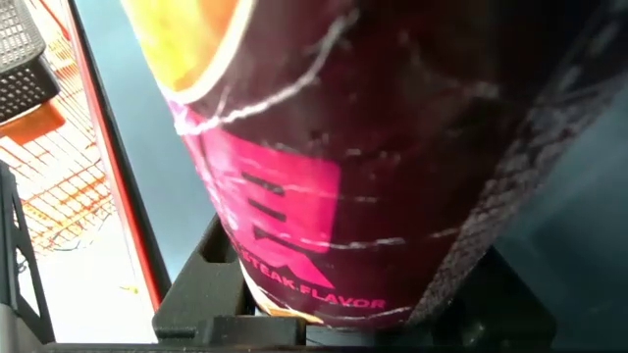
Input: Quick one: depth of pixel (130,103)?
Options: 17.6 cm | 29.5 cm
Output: 29.5 cm
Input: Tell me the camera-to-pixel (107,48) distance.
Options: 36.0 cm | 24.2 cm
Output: 36.0 cm
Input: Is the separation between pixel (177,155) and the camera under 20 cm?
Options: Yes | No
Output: No
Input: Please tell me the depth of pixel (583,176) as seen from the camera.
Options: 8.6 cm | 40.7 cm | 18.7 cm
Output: 18.7 cm
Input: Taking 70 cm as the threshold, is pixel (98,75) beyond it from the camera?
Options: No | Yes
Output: No
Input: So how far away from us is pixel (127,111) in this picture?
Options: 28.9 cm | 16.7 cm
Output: 28.9 cm
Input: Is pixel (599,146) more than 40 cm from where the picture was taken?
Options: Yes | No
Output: No
